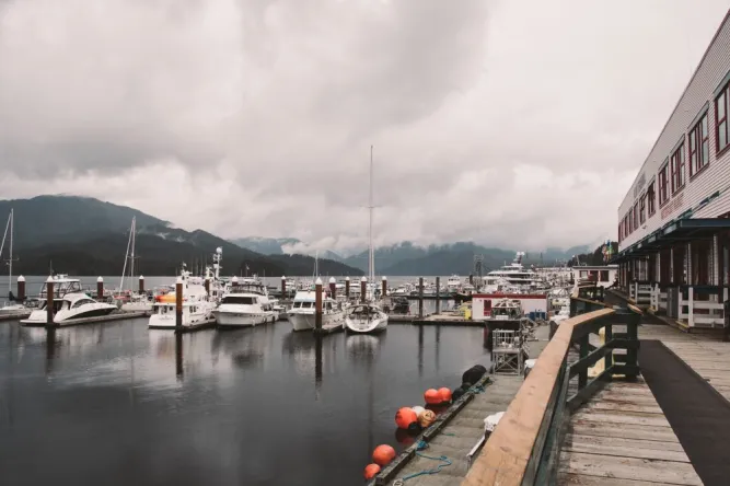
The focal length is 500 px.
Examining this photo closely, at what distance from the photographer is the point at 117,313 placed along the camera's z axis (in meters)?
61.1

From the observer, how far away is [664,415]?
5.68 m

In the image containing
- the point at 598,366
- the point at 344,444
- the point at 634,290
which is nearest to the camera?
the point at 598,366

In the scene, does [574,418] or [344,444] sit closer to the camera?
[574,418]

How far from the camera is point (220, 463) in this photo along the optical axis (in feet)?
52.9

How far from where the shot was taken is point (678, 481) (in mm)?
3840

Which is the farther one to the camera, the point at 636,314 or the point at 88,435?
the point at 88,435

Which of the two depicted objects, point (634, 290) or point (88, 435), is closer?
point (88, 435)

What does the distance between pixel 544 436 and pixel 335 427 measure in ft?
59.8

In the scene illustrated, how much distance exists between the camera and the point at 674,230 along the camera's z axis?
1477 cm

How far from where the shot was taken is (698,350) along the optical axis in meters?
10.5

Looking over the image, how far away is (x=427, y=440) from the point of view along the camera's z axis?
532 inches

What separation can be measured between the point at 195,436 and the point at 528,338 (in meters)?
20.4

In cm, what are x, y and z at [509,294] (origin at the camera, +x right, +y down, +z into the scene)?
(1512, 544, 5206)

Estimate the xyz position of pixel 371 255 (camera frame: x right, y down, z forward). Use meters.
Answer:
(0.73, 1.39, 54.97)

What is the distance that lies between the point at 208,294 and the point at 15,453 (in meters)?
46.5

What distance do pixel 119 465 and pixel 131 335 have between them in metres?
33.7

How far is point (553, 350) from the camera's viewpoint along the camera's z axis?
3719 mm

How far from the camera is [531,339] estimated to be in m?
29.6

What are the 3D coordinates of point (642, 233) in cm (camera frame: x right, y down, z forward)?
(2029, -68, 3631)

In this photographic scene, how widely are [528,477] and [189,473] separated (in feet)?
52.2

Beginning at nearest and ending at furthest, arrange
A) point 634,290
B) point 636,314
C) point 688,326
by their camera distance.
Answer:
point 636,314
point 688,326
point 634,290

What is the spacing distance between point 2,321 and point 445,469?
61.8m
